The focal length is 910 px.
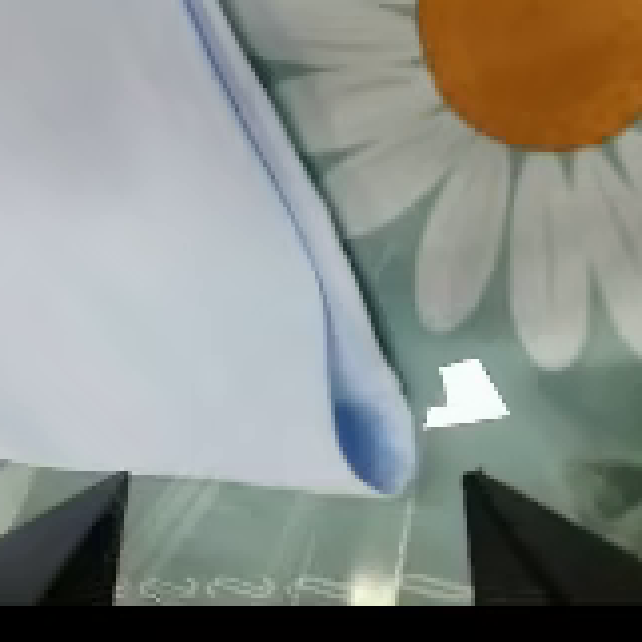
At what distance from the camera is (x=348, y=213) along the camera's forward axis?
0.171 meters

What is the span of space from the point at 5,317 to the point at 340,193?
10.7cm

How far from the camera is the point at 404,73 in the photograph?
149 mm

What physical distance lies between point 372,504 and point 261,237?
0.076m

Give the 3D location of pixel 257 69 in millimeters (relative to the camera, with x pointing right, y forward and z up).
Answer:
(-11, 161, 44)

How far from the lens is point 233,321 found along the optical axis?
19.8 centimetres

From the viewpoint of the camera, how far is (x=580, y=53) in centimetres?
13.4

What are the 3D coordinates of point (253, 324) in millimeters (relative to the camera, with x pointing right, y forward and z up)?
(-15, 197, -1)

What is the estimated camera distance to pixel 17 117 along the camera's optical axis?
0.190 meters

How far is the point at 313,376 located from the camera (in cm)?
19.6

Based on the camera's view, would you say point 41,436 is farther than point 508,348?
Yes

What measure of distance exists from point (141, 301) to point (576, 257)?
0.098m

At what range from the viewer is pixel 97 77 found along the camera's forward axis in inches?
6.86

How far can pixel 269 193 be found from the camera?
0.572 ft

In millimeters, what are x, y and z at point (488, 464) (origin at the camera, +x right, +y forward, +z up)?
(35, 195, -30)

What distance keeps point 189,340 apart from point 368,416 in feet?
0.145

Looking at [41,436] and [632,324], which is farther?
[41,436]

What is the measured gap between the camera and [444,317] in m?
0.177

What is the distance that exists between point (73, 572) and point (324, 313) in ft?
0.228

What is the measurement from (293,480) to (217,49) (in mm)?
103

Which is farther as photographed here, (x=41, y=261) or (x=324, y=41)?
(x=41, y=261)
